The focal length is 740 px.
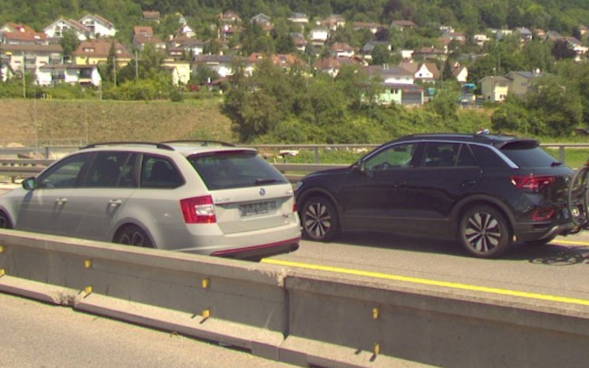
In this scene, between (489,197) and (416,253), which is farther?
(416,253)

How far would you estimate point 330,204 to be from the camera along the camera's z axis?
7791 millimetres

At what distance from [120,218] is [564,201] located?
493 centimetres

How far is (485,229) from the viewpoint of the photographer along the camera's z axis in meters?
9.10

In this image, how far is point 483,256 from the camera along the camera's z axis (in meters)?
9.26

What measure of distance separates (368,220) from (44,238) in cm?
421

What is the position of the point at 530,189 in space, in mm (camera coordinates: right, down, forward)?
(2766, 52, 8737)

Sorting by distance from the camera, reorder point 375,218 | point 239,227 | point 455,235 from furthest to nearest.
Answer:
point 375,218, point 455,235, point 239,227

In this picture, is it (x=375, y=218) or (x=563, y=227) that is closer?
(x=563, y=227)

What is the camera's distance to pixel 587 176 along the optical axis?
850 cm

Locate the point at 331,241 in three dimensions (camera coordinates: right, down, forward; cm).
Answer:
(37, 56, 759)

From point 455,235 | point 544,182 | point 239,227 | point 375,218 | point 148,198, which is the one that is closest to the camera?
point 239,227

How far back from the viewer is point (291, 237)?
699 cm

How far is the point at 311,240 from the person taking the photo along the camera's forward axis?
7303 mm

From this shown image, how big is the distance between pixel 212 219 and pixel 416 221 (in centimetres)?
372

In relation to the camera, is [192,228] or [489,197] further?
[489,197]

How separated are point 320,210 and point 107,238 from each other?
2.25 metres

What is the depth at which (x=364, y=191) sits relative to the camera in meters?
10.3

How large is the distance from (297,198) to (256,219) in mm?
546

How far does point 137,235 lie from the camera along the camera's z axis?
7450 millimetres

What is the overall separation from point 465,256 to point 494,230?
563 mm

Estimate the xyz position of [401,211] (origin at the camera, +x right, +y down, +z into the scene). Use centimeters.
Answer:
(141, 35, 991)

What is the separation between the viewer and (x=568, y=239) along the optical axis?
28.6 feet
